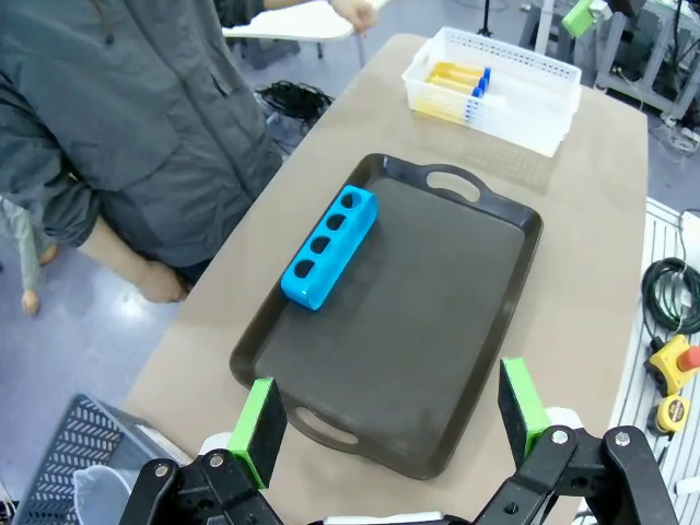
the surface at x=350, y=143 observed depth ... 0.652 meters
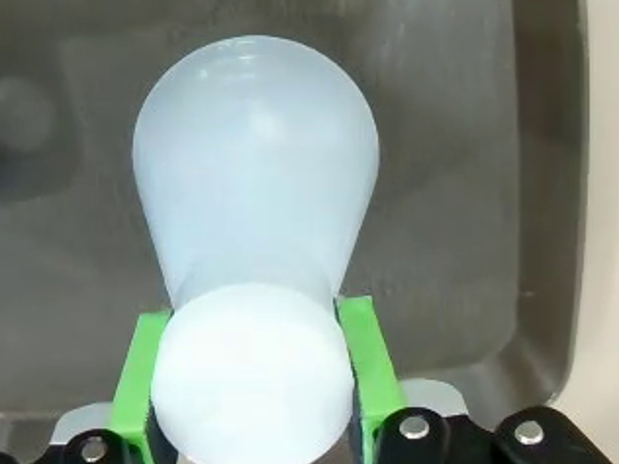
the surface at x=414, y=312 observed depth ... 0.298 meters
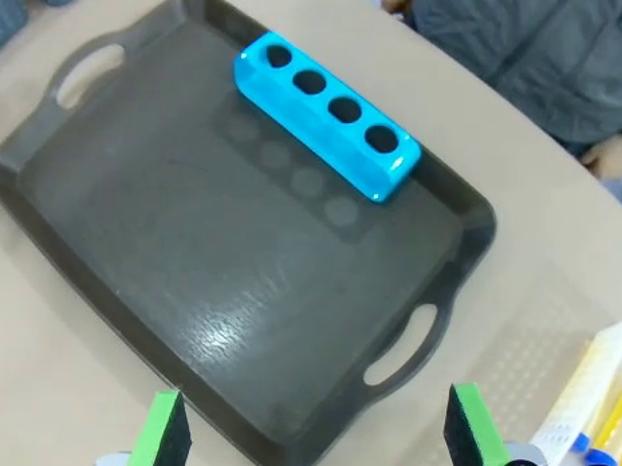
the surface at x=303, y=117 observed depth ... 0.395 meters
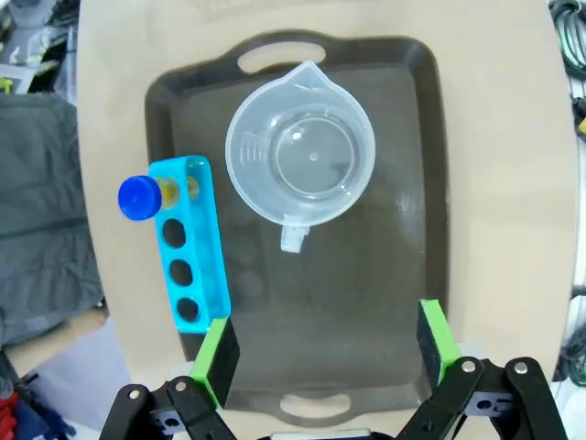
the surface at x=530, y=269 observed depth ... 0.306 meters
